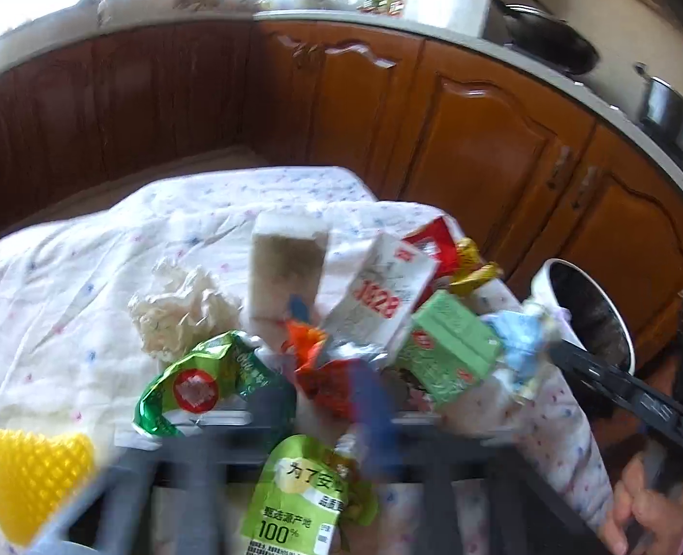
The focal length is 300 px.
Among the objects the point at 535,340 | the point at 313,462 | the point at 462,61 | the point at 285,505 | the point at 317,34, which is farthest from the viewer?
the point at 317,34

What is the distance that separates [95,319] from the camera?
171mm

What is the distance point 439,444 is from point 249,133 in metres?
1.500

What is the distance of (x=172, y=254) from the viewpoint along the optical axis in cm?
23.3

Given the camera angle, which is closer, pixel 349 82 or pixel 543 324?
pixel 543 324

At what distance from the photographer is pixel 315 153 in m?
1.014

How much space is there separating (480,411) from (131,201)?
0.505 meters

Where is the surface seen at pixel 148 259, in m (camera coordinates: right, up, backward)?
(-0.168, 0.017, -0.222)

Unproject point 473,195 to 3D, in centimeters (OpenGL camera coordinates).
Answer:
(32.4, 19.9, -65.8)

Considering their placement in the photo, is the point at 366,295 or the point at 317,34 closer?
the point at 366,295

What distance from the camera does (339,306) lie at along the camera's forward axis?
0.195 m

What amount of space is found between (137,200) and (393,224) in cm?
37.1

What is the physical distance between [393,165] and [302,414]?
0.768 metres

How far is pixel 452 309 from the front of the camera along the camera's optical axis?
0.480 ft

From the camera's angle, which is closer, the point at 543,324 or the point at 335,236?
the point at 543,324

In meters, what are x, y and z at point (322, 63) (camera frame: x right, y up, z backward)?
(-0.048, 0.708, -0.804)

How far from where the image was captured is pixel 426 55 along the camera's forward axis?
56.7 centimetres

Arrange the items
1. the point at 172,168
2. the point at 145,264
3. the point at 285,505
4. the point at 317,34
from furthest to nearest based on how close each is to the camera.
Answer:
the point at 172,168 → the point at 317,34 → the point at 145,264 → the point at 285,505

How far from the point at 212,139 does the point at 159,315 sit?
54.33 inches

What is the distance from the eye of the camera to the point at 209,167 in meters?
1.247

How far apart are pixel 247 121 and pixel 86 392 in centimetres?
140.9

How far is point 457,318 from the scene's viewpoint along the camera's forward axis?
14.2 centimetres

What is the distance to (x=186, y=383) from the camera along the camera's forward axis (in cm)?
13.3
